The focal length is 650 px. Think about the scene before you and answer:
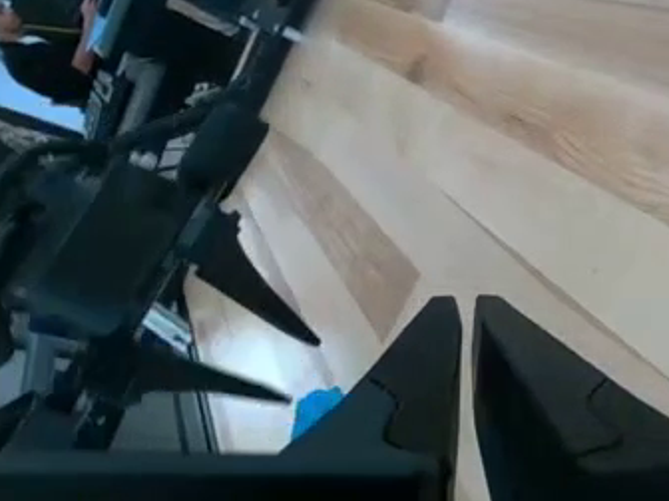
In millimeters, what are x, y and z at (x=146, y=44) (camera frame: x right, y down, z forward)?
(-294, -326, 1035)

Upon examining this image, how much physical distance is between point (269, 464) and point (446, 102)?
0.37 m

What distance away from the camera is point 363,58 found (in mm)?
510

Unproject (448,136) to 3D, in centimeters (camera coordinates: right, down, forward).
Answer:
(6.7, -6.7, 37.0)

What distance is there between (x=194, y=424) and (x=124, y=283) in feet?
1.12

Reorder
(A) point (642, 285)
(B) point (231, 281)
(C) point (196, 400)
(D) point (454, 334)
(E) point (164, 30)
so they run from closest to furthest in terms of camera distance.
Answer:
(D) point (454, 334) < (A) point (642, 285) < (B) point (231, 281) < (C) point (196, 400) < (E) point (164, 30)

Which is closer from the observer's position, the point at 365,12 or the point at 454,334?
the point at 454,334

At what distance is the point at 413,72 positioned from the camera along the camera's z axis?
1.409ft

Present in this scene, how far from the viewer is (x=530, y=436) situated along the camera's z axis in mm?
69

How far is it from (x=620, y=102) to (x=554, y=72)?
5.1cm

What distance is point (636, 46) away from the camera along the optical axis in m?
0.26

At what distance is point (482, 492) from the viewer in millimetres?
271

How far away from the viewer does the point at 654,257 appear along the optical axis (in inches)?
8.92

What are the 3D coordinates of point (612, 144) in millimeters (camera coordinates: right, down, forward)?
(117, -45, 258)

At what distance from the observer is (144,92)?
1.09m

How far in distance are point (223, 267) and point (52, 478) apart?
0.27 meters

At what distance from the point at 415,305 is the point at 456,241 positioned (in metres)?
0.04

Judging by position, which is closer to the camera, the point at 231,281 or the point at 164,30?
the point at 231,281

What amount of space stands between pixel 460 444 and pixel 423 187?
15.4 centimetres

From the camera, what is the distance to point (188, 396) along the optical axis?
630mm

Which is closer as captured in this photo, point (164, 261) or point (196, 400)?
point (164, 261)

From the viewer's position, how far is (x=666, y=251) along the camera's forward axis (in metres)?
0.22

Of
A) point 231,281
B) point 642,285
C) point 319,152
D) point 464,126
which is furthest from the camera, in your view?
point 319,152
